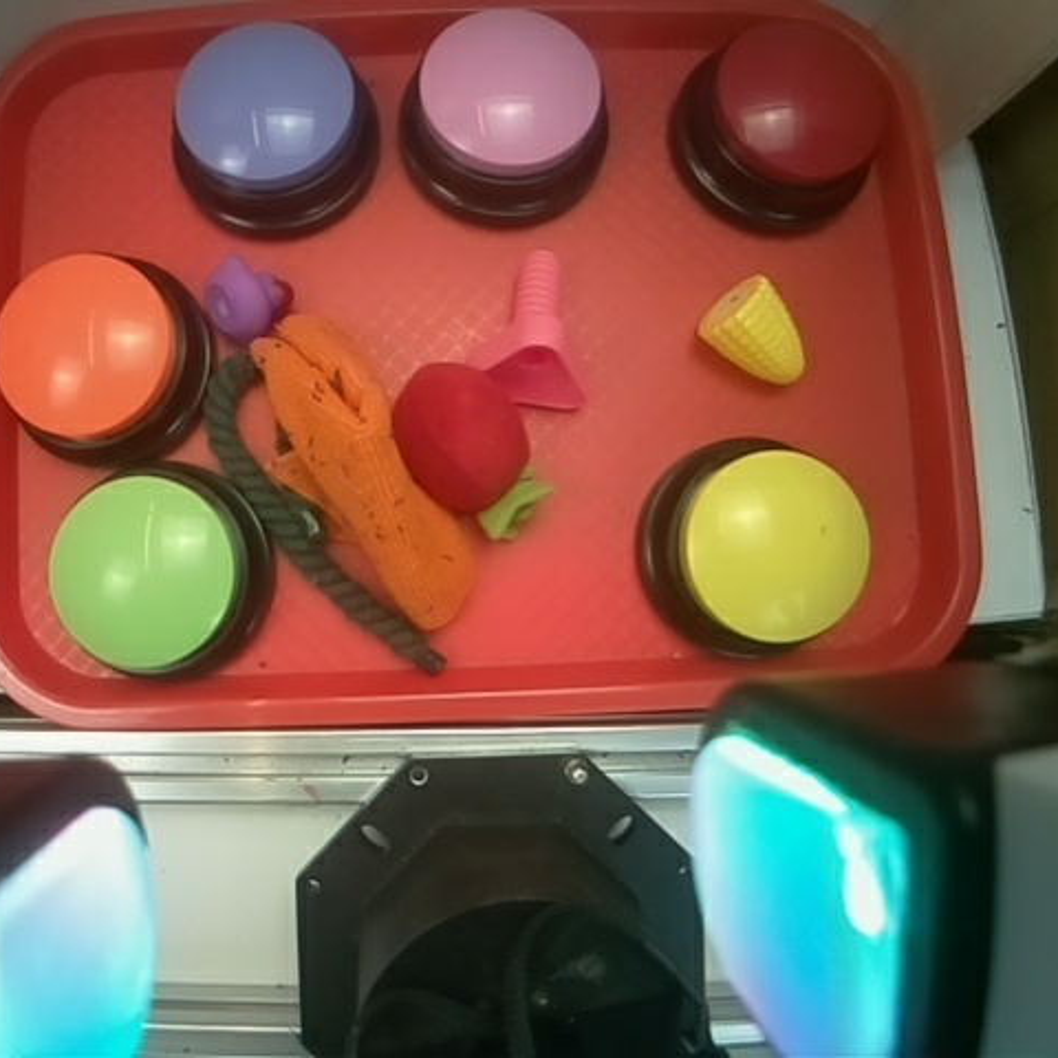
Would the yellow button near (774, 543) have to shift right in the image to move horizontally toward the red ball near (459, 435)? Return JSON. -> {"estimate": "no"}
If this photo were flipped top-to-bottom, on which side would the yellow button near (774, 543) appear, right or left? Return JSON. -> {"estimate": "right"}
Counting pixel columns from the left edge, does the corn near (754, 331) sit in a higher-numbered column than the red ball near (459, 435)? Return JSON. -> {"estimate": "yes"}
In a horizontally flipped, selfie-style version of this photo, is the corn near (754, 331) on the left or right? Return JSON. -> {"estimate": "left"}
